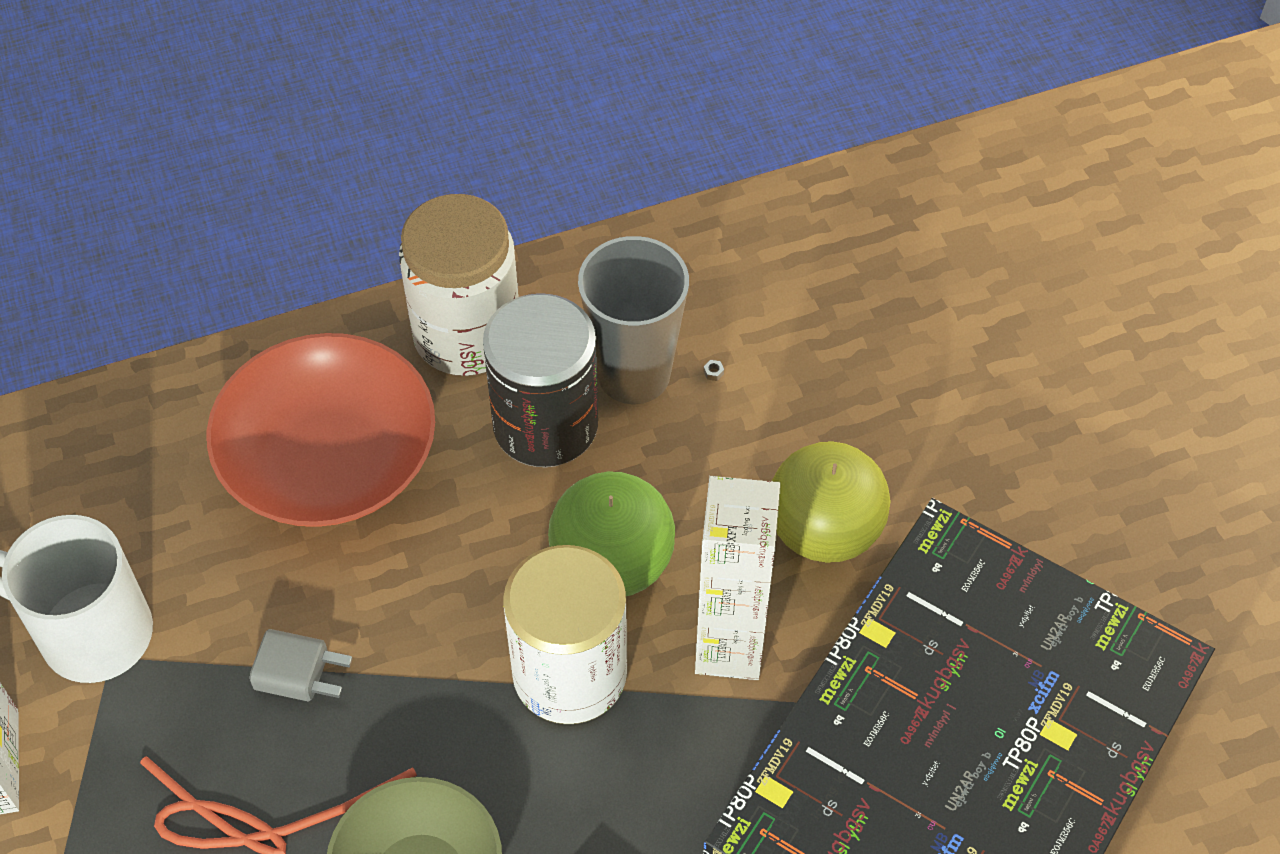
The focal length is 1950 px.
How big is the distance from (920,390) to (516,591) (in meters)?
0.368

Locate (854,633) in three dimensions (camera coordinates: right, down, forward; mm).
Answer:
(135, 130, 1226)

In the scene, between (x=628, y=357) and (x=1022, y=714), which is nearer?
(x=1022, y=714)

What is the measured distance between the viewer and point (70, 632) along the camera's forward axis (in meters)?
1.203

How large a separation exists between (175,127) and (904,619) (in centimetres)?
146.7

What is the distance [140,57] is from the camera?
246.2 centimetres

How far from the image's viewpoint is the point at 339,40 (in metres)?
2.478

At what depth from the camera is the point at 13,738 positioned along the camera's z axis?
1.229 meters

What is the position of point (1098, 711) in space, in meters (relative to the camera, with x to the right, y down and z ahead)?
(0.282, 0.175, 1.198)

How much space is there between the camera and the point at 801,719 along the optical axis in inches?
47.04

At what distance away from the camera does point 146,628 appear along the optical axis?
1268mm

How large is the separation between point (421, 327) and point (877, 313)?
333mm

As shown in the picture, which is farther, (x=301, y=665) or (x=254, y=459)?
(x=254, y=459)

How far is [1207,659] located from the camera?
1217 mm

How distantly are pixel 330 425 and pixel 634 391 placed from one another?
0.215 meters

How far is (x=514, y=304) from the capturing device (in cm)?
129.1

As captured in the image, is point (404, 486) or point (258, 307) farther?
point (258, 307)
